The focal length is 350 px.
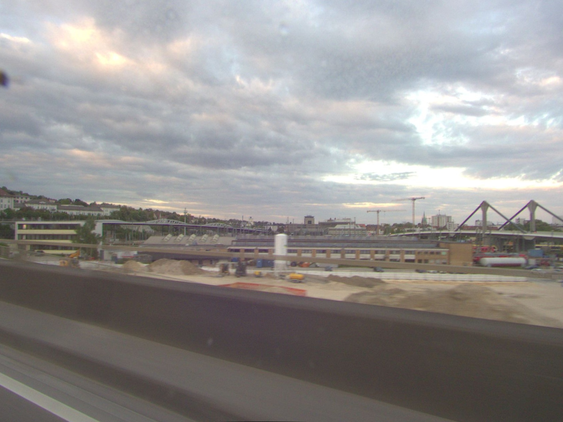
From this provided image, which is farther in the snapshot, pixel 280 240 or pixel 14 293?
pixel 280 240

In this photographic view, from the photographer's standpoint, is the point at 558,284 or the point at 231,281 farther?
the point at 558,284

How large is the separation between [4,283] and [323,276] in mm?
70226

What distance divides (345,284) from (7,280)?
66.2 metres

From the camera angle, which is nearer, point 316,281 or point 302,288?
point 302,288

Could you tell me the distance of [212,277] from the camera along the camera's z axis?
70817 millimetres

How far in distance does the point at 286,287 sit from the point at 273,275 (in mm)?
17900

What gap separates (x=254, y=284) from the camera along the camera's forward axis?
2315 inches

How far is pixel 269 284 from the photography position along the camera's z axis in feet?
212

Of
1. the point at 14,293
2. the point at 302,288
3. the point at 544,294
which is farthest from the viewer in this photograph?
the point at 544,294

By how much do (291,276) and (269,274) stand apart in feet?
31.1

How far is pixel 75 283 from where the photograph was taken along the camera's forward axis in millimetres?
4581

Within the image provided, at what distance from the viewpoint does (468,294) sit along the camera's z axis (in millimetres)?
39416

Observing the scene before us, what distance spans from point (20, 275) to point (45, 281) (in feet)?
2.59

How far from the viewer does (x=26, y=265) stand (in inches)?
214

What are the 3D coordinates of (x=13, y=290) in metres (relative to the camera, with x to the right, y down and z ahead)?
(-4.36, 1.24, 5.36)

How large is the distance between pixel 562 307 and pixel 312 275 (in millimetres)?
40895

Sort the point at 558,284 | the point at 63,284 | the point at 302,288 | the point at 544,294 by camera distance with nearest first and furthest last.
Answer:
the point at 63,284 → the point at 302,288 → the point at 544,294 → the point at 558,284

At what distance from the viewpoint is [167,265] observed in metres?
76.0

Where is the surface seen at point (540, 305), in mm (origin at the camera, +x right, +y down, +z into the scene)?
(38195, 13391, 53160)

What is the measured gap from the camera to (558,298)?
200 ft

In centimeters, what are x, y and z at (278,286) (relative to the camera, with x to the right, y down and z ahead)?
(-57, 1179, 5595)

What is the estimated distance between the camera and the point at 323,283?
6769cm
